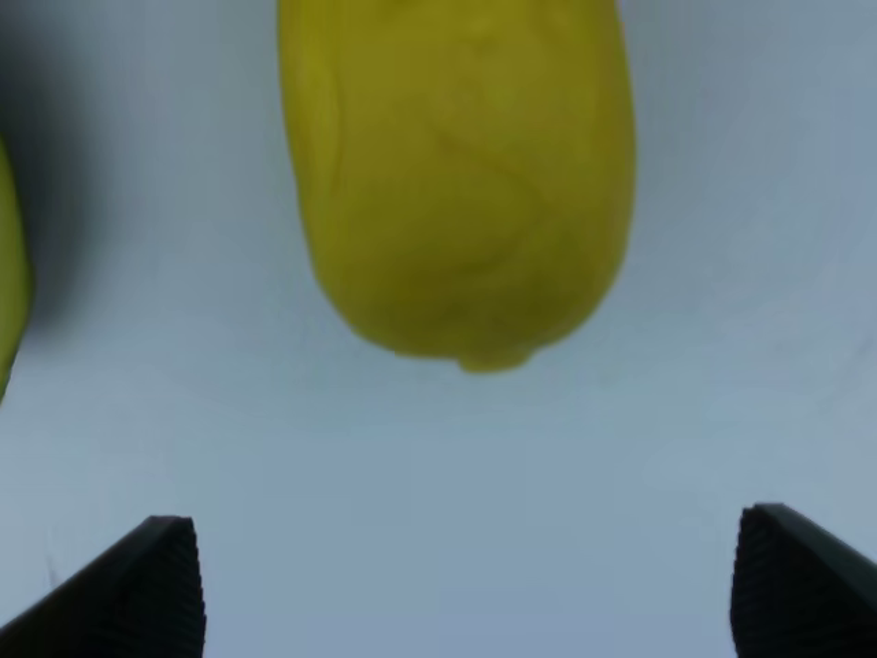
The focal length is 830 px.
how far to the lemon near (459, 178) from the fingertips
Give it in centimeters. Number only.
5.6
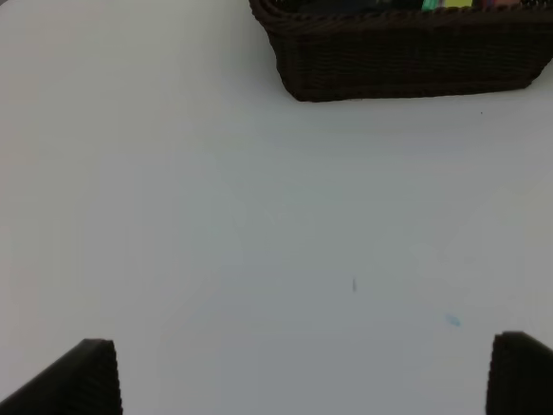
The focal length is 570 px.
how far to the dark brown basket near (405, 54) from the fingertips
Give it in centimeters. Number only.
41.0
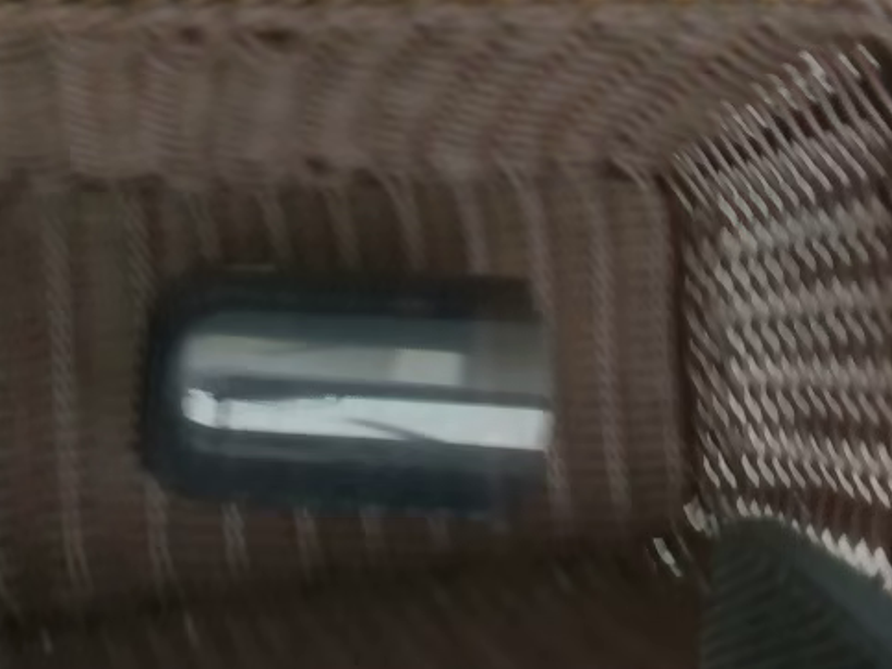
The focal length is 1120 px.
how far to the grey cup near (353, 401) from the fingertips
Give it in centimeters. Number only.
17.6
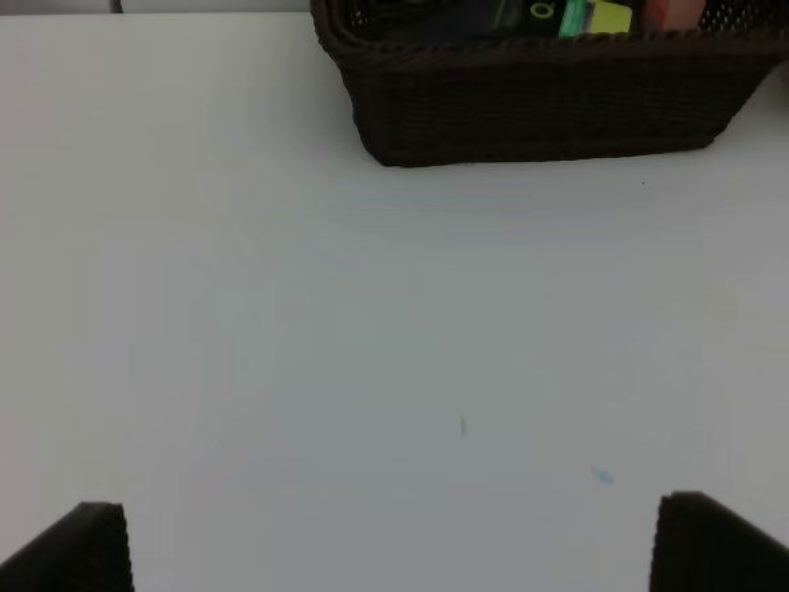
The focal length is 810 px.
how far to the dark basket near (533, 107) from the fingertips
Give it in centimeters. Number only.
41.4
